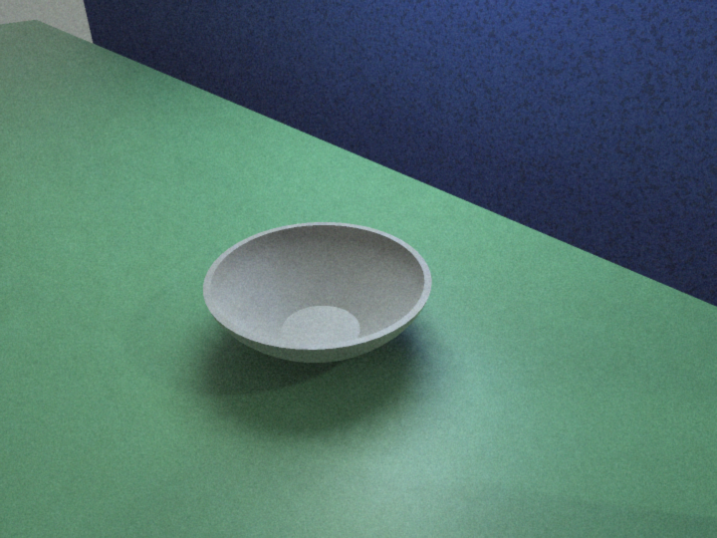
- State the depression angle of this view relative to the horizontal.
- ~33 deg.
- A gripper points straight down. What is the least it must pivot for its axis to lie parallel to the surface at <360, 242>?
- ~31 deg.
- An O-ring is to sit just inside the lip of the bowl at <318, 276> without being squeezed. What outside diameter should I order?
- ~0.129 m.
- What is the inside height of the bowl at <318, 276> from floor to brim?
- ~0.041 m.
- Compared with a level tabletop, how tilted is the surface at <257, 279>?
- ~45 deg.
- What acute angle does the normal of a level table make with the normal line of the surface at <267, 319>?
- ~36 deg.
